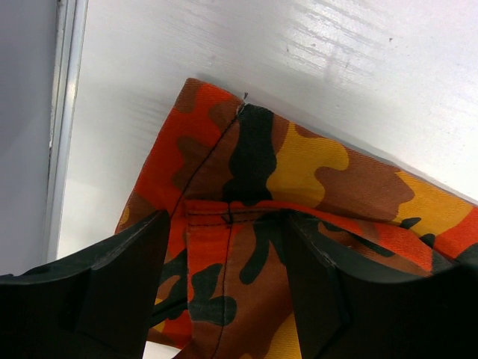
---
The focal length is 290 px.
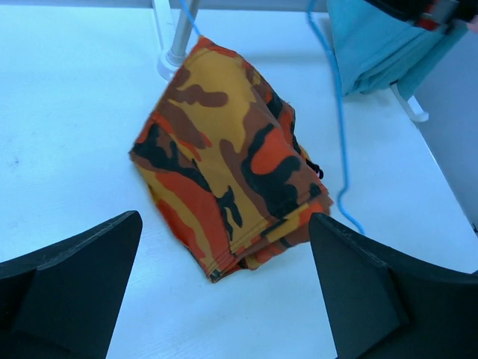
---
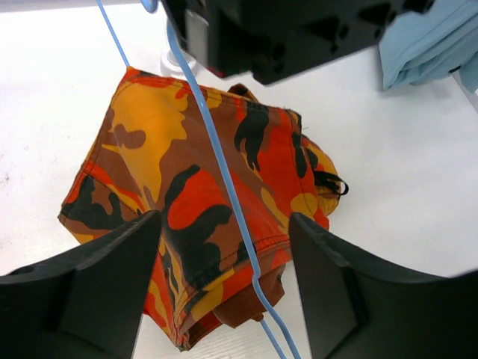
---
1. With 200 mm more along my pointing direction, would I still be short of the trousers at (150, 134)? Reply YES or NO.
NO
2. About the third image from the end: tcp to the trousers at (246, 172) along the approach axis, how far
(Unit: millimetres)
8
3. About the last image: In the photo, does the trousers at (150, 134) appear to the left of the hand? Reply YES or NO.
YES
